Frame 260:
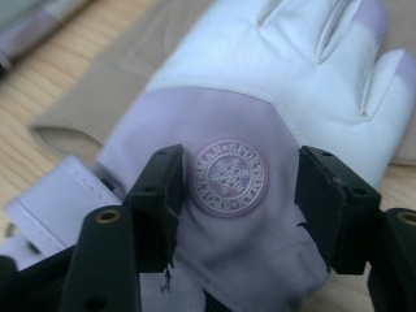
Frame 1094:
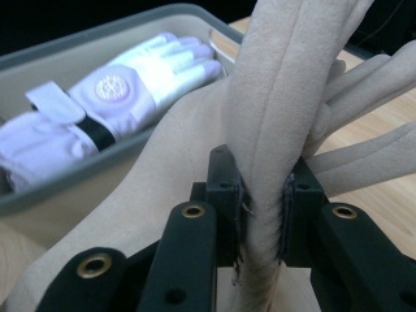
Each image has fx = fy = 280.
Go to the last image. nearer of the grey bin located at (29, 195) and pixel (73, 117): The grey bin located at (29, 195)
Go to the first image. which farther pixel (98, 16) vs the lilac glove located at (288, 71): Pixel (98, 16)
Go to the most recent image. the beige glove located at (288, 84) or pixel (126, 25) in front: The beige glove located at (288, 84)
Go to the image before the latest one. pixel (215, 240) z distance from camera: 3.9 inches
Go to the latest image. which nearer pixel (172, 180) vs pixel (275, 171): Pixel (275, 171)
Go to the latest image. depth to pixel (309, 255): 3.0 inches
